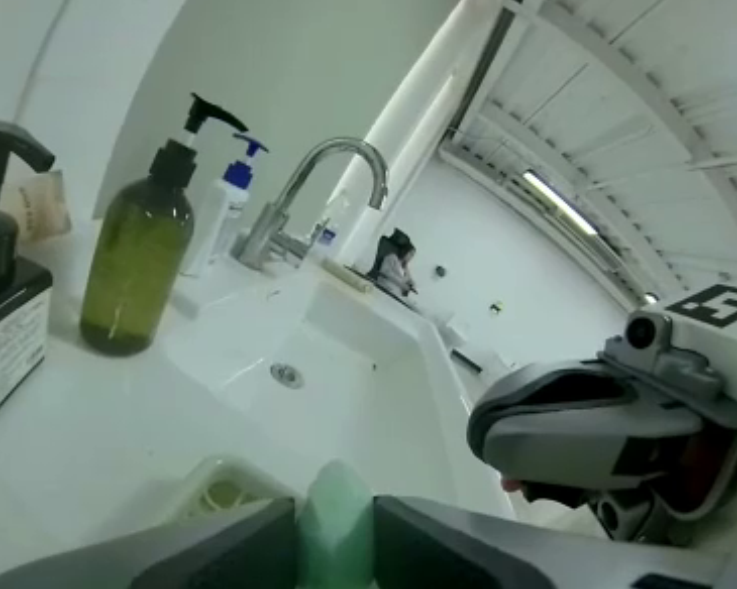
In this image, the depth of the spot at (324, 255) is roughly 870 mm.
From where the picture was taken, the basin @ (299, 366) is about 575 mm away.
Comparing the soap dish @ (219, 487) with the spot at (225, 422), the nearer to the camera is the soap dish @ (219, 487).
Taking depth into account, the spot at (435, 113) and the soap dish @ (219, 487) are 3066 mm apart.
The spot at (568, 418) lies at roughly 102 mm from the camera.
